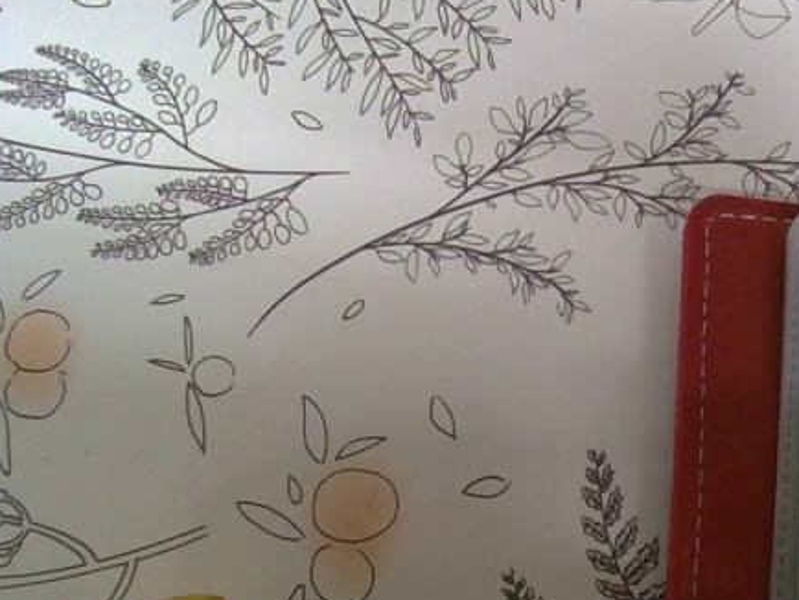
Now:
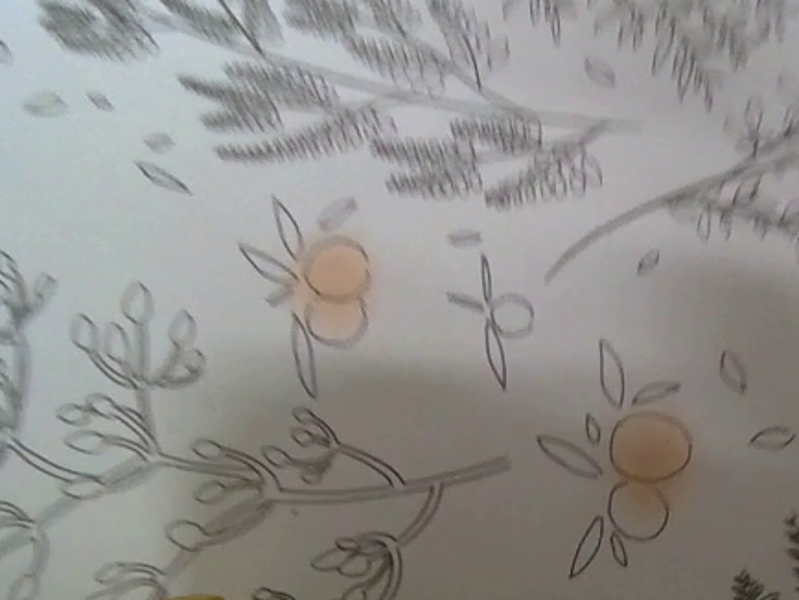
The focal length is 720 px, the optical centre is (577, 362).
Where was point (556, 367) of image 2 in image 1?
[258, 425]
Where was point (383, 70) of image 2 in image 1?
[92, 139]
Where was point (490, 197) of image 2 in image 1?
[194, 256]
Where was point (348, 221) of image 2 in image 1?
[52, 291]
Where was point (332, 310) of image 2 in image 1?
[31, 383]
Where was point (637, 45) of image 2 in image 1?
[346, 88]
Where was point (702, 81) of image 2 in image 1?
[411, 119]
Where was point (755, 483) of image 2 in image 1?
[469, 537]
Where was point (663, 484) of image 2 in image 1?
[369, 545]
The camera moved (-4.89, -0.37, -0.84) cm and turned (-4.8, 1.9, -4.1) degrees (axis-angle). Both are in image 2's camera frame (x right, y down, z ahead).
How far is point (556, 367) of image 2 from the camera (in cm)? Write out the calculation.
Match in image 1: (258, 425)
Lens distortion: small
Corrected for the turn = (258, 425) rotated by (4.8, -1.9, 4.1) degrees = (228, 341)
Parallax in x = 228 − 556 = -328 px
Pixels from centre = 228 − 577 = -349 px
Depth = (focal length × move right − pixels from centre × move ahead) ÷ parallax = (720 × (-4.89) − (-349) × (-0.84)) ÷ (-328) = (-3520.8 − 293.16) ÷ (-328) = -3813.96 ÷ (-328) = 11.6 cm
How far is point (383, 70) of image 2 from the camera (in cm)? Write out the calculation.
Match in image 1: (92, 139)
Lens distortion: small
Corrected for the turn = (92, 139) rotated by (4.8, -1.9, 4.1) degrees = (60, 27)
Parallax in x = 60 − 383 = -323 px
Pixels from centre = 60 − 577 = -517 px
Depth = (focal length × move right − pixels from centre × move ahead) ÷ parallax = (720 × (-4.89) − (-517) × (-0.84)) ÷ (-323) = (-3520.8 − 434.28) ÷ (-323) = -3955.08 ÷ (-323) = 12.2 cm
